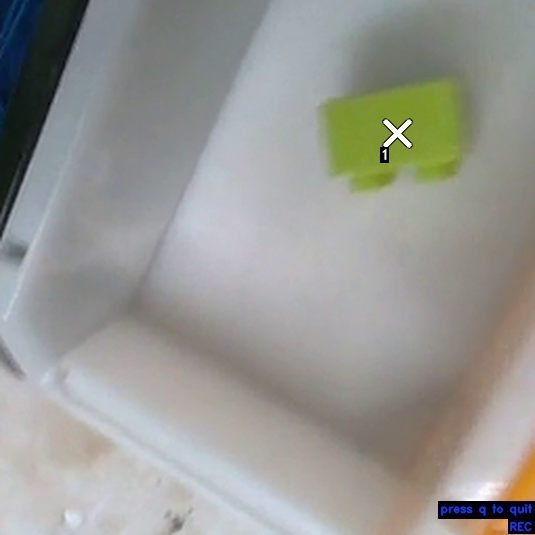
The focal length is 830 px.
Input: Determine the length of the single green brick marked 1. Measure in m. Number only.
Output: 0.033
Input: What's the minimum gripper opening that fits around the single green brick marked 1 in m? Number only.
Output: 0.021
